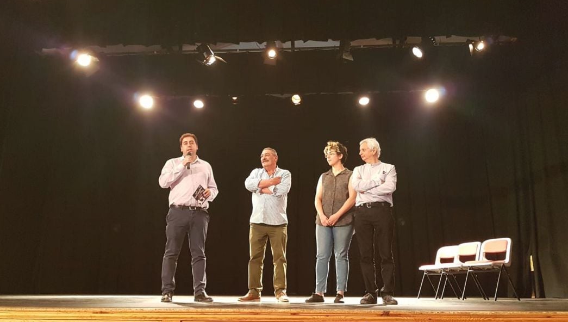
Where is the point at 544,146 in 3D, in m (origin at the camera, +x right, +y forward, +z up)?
(3.54, 5.85, 0.20)

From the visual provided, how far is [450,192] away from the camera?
23.6ft

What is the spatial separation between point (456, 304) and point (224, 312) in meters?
2.33

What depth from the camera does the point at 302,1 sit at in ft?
16.3

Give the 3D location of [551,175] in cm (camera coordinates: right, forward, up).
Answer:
(353, 568, -19)

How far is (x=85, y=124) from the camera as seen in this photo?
7200 millimetres

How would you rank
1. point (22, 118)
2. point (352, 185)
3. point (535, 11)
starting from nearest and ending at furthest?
point (352, 185) < point (535, 11) < point (22, 118)

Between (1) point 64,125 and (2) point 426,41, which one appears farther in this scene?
(1) point 64,125

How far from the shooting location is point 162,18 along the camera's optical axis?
16.9 feet

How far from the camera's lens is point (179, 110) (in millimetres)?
7658

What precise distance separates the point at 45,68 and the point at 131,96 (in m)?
1.34

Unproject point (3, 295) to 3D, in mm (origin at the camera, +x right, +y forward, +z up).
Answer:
(-3719, 5651, -1784)

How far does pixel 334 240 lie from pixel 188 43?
298 cm

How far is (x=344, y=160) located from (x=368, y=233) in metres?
0.95

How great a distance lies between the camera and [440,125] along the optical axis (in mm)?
7336

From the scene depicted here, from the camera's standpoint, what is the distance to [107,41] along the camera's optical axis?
5.37 m

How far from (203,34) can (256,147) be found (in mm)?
2888

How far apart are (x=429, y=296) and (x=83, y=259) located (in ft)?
18.3

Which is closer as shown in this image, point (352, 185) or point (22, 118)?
point (352, 185)

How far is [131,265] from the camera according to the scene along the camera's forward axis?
7.25 m

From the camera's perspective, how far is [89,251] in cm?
708

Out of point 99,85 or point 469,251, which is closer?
point 469,251

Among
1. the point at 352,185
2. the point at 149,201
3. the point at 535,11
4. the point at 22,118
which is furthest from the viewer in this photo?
the point at 149,201
